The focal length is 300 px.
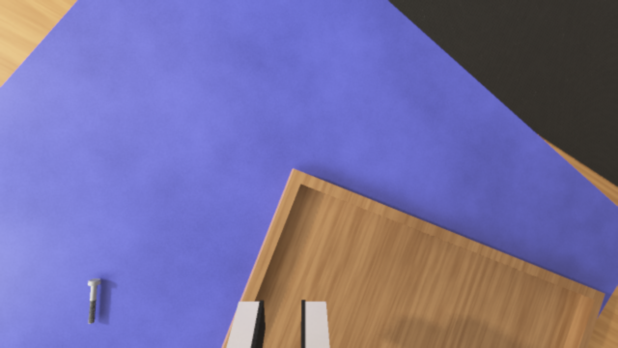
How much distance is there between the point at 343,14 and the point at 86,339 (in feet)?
0.791

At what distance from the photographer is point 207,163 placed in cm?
17.5

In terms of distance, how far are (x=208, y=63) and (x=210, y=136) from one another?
43 mm

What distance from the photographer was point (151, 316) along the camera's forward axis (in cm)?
17.1

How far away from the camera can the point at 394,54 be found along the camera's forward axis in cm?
19.2

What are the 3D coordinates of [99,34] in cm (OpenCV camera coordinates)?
(-11.6, -7.7, 16.5)

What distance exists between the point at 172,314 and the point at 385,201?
145mm

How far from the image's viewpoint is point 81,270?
0.541 feet

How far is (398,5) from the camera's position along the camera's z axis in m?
1.129

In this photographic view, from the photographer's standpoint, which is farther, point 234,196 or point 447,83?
point 447,83

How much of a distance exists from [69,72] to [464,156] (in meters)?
0.243

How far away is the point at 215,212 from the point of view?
176 millimetres

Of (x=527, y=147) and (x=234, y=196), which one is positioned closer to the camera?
(x=234, y=196)

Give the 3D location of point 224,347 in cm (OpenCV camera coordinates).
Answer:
(-4.7, 9.6, 16.6)

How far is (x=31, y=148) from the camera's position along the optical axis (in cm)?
16.1

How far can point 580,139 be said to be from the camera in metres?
1.260
